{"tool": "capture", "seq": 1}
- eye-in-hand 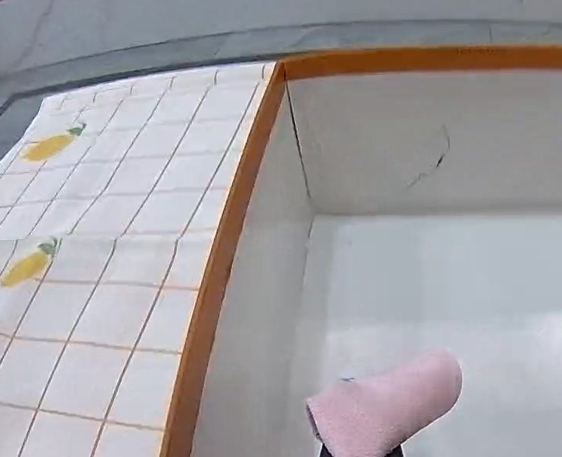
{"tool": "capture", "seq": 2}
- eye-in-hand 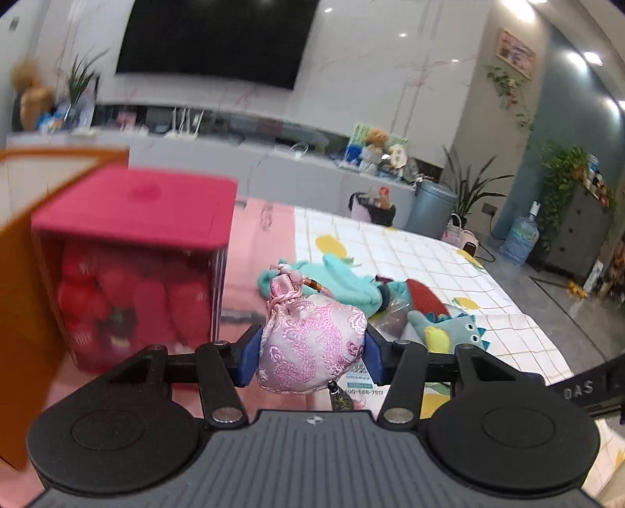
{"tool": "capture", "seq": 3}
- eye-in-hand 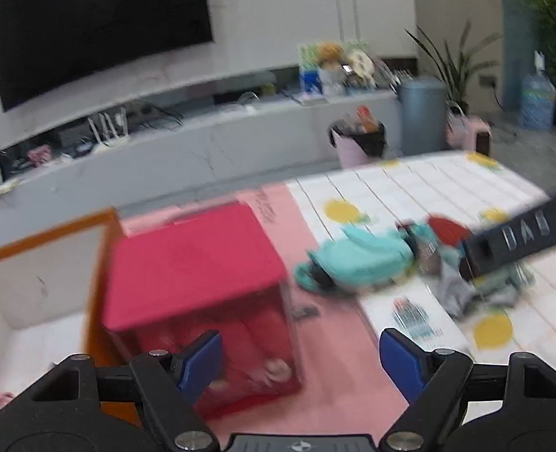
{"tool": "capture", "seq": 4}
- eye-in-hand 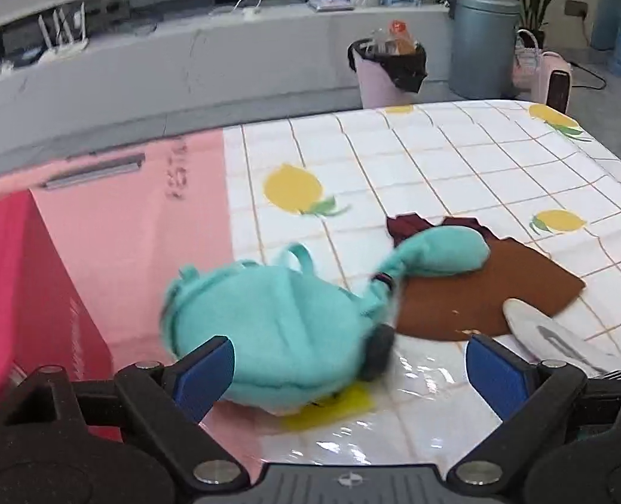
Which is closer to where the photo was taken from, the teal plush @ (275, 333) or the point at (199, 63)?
the teal plush @ (275, 333)
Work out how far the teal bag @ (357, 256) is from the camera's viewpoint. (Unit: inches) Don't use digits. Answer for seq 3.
thirteen inches
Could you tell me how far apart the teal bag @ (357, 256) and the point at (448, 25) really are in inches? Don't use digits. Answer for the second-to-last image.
eighty-five inches
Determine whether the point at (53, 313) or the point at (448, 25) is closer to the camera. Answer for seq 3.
the point at (53, 313)
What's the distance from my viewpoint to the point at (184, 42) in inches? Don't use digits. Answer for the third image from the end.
forty-eight inches
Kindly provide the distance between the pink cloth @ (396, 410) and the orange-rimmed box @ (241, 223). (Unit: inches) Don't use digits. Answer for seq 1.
five inches
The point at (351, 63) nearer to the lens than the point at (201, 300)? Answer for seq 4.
no
